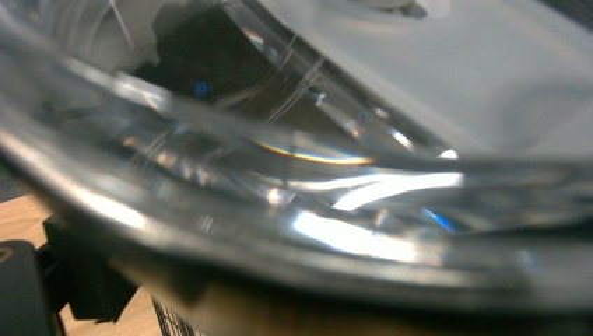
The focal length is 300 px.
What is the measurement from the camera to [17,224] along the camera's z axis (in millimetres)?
296
